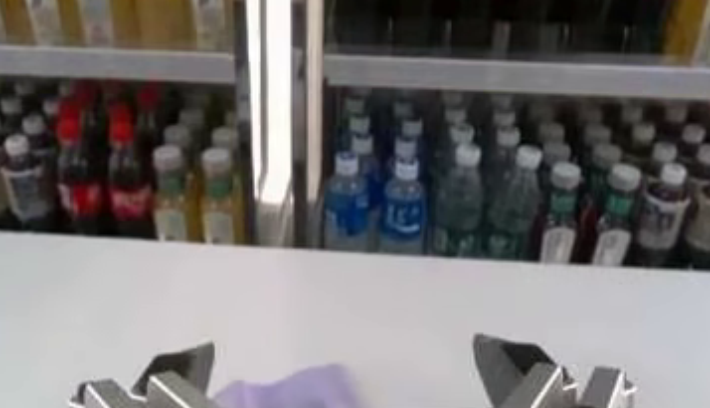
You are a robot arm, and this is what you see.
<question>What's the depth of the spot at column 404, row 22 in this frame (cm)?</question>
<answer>about 82.4 centimetres</answer>
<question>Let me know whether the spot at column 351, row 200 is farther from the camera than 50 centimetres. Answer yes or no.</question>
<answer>yes</answer>
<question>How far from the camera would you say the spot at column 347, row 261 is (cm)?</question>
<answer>about 34.2 centimetres</answer>
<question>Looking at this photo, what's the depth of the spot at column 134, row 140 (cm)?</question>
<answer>about 91.3 centimetres</answer>
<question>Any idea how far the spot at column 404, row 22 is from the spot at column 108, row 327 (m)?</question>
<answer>about 0.628 metres</answer>
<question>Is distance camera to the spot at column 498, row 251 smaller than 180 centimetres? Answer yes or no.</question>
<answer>yes</answer>
